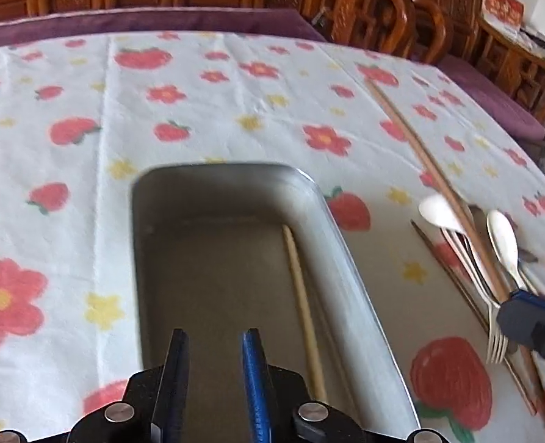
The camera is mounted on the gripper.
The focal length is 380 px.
How far off is the surface at (9,304) from the metal tray at (360,298)?
(1) 18.4 in
(2) 8.5 in
(3) 40.0 in
(4) 3.9 in
(2) 8.5 in

Camera-to-metal tray at (360,298) range?
(1) 15.2 in
(2) 7.8 in
(2) 7.8 in

Depth of the surface at (240,409) from the viewer?
(1) 20.0 in
(2) 12.2 in
(3) 4.5 in
(4) 7.4 in
(4) 7.4 in

how far between the surface at (395,54) and the surface at (122,318)
(1) 95.7 in
(2) 19.0 in
(3) 32.6 in
(4) 55.8 in
(3) 32.6 in

In this picture, how far from the camera is the surface at (122,318)?
(1) 15.8 in
(2) 30.1 in
(3) 8.3 in
(3) 8.3 in

